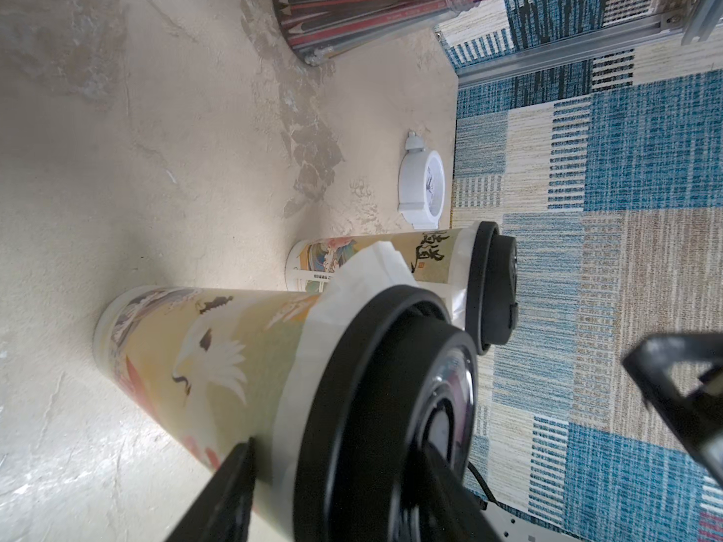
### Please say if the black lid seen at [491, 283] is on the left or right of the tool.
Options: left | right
right

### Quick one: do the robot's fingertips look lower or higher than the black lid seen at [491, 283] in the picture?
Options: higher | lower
lower

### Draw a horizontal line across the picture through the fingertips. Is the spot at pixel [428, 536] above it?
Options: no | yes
no

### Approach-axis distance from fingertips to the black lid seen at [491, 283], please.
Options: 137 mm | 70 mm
137 mm

